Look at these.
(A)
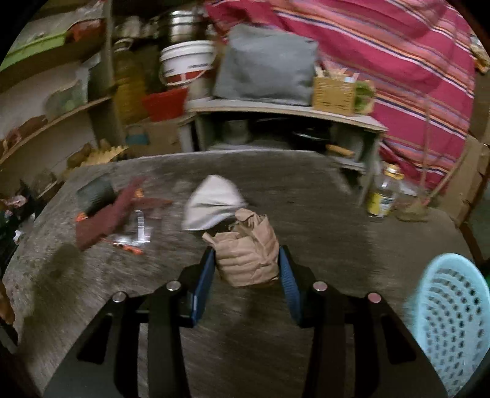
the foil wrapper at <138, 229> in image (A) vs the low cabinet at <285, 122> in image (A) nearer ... The foil wrapper.
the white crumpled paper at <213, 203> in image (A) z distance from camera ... 23.3 cm.
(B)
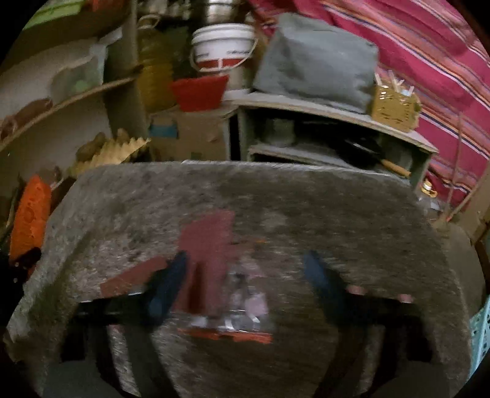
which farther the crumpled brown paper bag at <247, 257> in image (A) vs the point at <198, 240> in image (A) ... The point at <198, 240> in image (A).
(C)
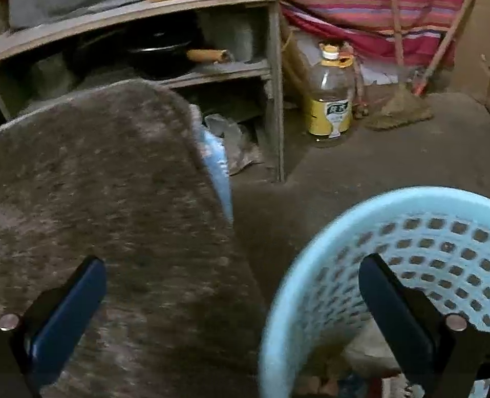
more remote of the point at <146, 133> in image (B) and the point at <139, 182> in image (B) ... The point at <146, 133> in image (B).
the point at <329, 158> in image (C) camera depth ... 101.4 cm.
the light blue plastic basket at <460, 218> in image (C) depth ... 21.6 cm.
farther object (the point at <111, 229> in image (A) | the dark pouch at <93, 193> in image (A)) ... The dark pouch at <93, 193> in image (A).
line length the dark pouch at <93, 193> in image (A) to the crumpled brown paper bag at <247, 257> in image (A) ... 29.2 cm.
